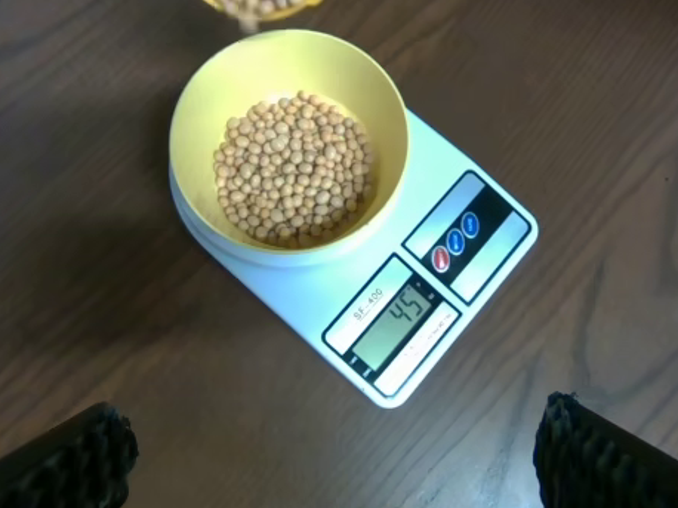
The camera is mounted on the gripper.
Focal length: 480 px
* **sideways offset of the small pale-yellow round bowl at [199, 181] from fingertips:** 0.073 m left
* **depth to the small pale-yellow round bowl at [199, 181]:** 0.258 m
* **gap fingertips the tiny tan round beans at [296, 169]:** 0.200 m
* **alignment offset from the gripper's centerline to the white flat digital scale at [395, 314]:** 0.035 m right, then 0.081 m down
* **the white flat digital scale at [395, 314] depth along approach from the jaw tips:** 0.172 m
